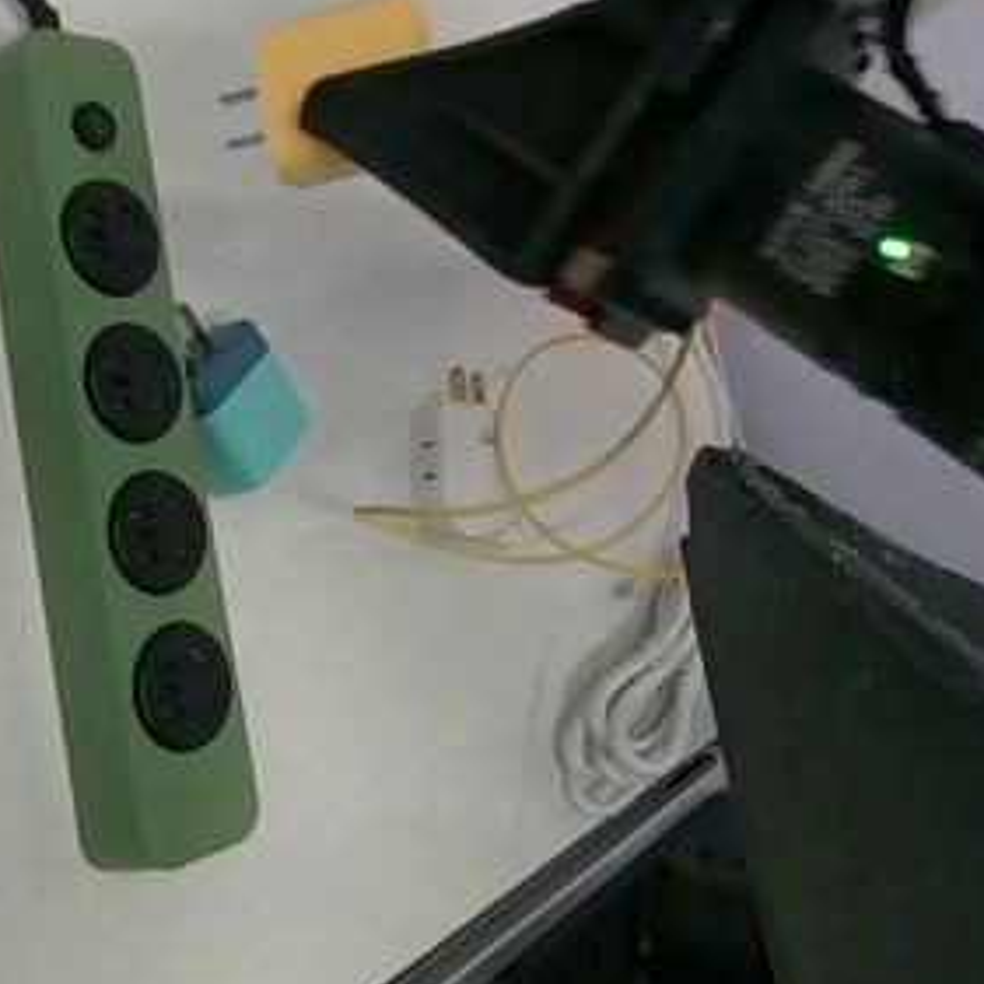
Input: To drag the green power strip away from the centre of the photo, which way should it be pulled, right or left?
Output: left
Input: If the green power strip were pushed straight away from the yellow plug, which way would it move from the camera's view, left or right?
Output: left
